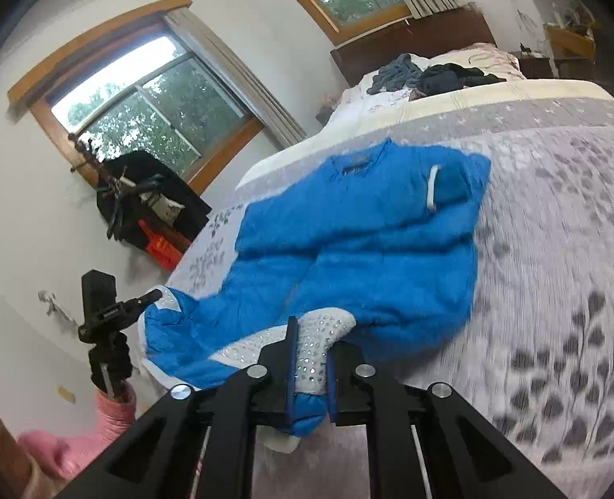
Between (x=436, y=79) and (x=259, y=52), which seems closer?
(x=436, y=79)

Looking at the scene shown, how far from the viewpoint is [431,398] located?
61 millimetres

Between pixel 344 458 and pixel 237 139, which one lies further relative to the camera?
pixel 237 139

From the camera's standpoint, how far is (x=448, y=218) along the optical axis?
0.846ft

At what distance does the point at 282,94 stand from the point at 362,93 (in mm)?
887

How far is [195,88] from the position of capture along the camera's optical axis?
182.7 centimetres

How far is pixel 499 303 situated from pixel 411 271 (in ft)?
0.351

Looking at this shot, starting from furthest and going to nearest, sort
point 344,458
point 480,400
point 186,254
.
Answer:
point 186,254 → point 344,458 → point 480,400

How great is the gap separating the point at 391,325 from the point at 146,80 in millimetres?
2519

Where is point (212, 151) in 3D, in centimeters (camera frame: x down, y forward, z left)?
(-87.3, 197.5, 83.4)

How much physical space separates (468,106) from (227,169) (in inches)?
76.82

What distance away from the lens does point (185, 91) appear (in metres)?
1.756

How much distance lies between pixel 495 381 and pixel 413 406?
0.569 ft

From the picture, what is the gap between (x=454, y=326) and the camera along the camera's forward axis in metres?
0.201

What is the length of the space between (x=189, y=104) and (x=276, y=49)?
1.255m

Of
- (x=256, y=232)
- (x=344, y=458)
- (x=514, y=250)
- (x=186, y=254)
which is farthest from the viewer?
(x=186, y=254)

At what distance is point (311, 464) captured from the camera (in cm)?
19.1

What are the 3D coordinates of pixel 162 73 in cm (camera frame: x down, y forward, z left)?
(-163.6, 156.7, 132.6)

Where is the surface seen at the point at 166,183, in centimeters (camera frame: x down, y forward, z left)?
(-40.6, 129.8, 84.5)

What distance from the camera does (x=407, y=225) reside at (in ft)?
0.966

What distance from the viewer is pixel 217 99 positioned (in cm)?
202.0

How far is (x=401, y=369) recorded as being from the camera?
0.718ft

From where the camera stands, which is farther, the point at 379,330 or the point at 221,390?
the point at 379,330
